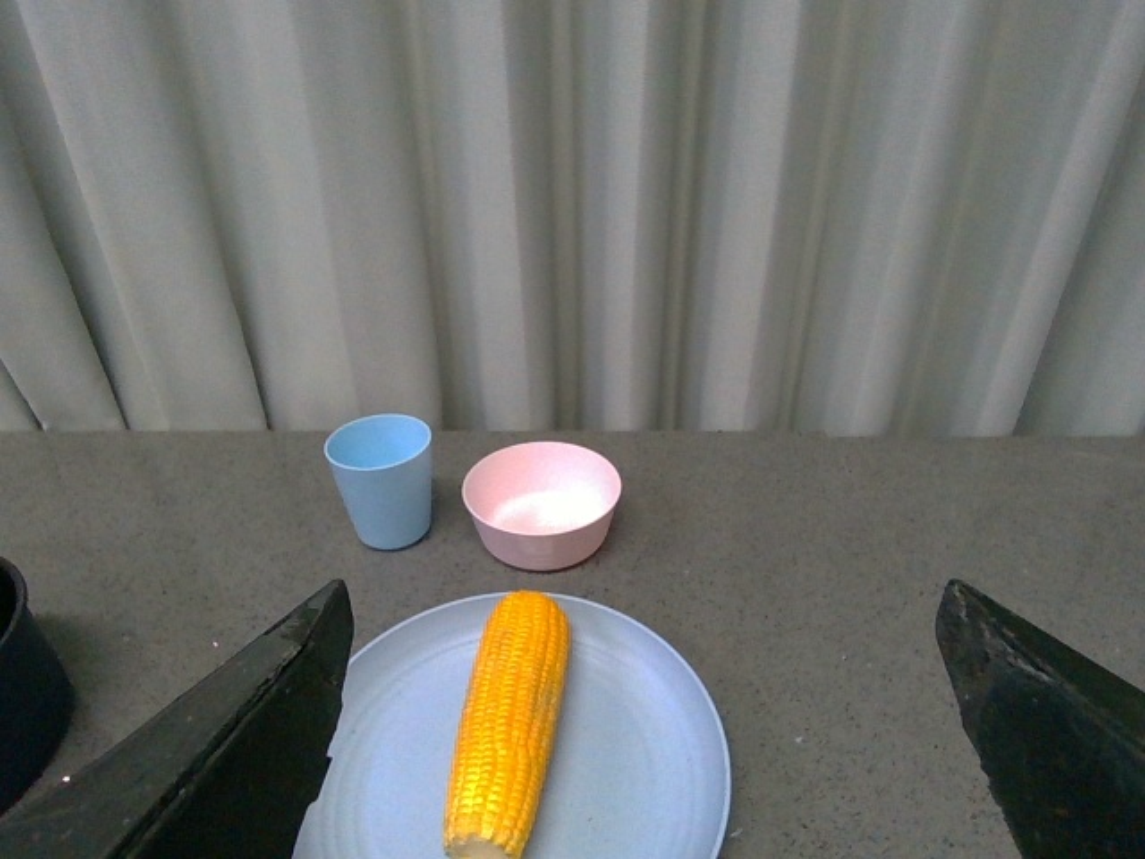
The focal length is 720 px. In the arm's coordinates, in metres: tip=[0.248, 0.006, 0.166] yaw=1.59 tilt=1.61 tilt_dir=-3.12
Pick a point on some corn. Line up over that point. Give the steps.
Corn: at (507, 732)
Spot straight below the gripper: below the image
Error right in the image ≈ -0.047 m
Error up in the image ≈ 0.163 m
Image right, in the arm's axes = (cos(yaw), sin(yaw)) = (cos(1.59), sin(1.59)) = (-0.019, 1.000)
Image up, in the arm's axes = (-sin(yaw), cos(yaw)) = (-1.000, -0.019)
Move = error right × image right + error up × image up = -0.047 × (-0.019, 1.000) + 0.163 × (-1.000, -0.019) = (-0.162, -0.050) m
Goal = tip + move = (0.248, 0.006) + (-0.162, -0.050) = (0.086, -0.044) m
Distance to move = √((-0.162)² + (-0.050)²) = 0.170 m
Lined up before moving (within 0.02 m)? 0.170 ≥ 0.02, so no
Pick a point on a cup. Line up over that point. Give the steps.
Cup: at (390, 514)
Spot straight below the gripper: below the image
Error right in the image ≈ -0.150 m
Error up in the image ≈ 0.357 m
Image right, in the arm's axes = (cos(yaw), sin(yaw)) = (cos(1.59), sin(1.59)) = (-0.019, 1.000)
Image up, in the arm's axes = (-sin(yaw), cos(yaw)) = (-1.000, -0.019)
Move = error right × image right + error up × image up = -0.150 × (-0.019, 1.000) + 0.357 × (-1.000, -0.019) = (-0.354, -0.157) m
Goal = tip + move = (0.248, 0.006) + (-0.354, -0.157) = (-0.106, -0.151) m
Distance to move = √((-0.354)² + (-0.157)²) = 0.387 m
Lined up before moving (within 0.02 m)? 0.387 ≥ 0.02, so no
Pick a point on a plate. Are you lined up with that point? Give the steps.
Plate: at (637, 788)
Spot straight below the gripper: below the image
Error right in the image ≈ 0.017 m
Error up in the image ≈ 0.162 m
Image right, in the arm's axes = (cos(yaw), sin(yaw)) = (cos(1.59), sin(1.59)) = (-0.019, 1.000)
Image up, in the arm's axes = (-sin(yaw), cos(yaw)) = (-1.000, -0.019)
Move = error right × image right + error up × image up = 0.017 × (-0.019, 1.000) + 0.162 × (-1.000, -0.019) = (-0.162, 0.014) m
Goal = tip + move = (0.248, 0.006) + (-0.162, 0.014) = (0.086, 0.020) m
Distance to move = √((-0.162)² + 0.014²) = 0.163 m
Lined up (within 0.02 m)? 0.163 ≥ 0.02, so no
